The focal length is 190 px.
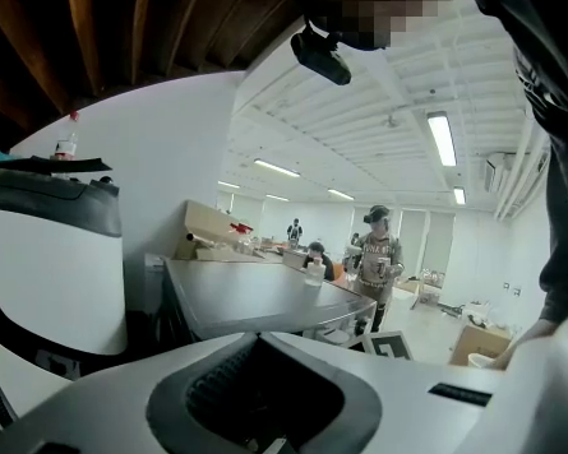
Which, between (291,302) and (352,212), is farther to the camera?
(352,212)

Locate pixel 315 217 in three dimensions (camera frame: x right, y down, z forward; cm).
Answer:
(87.7, -26.5, 531.1)

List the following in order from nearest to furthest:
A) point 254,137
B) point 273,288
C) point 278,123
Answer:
point 273,288
point 278,123
point 254,137

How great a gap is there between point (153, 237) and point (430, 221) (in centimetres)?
555.5

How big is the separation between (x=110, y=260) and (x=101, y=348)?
0.619 feet

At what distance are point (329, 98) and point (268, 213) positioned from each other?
157.48 inches

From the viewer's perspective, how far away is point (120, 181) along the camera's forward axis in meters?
1.113

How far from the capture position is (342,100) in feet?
6.621

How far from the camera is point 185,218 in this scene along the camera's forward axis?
141.4 cm

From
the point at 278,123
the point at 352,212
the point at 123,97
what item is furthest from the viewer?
the point at 352,212

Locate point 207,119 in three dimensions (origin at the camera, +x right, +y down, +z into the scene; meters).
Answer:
(-0.651, -0.973, 1.510)

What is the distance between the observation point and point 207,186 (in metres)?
1.630

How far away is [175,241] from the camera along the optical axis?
1484mm

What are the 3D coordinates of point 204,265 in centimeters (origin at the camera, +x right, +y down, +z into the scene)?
(-29.2, 14.5, 66.6)

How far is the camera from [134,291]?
1.263 metres

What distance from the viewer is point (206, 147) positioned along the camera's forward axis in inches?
61.25

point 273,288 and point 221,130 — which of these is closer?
point 273,288

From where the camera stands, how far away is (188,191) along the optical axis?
59.44 inches

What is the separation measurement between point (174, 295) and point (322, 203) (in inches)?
205.33

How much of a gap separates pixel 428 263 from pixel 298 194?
3687 mm

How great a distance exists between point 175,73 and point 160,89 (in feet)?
0.610

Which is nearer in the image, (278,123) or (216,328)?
(216,328)

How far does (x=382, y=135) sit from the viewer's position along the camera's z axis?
8.333 feet
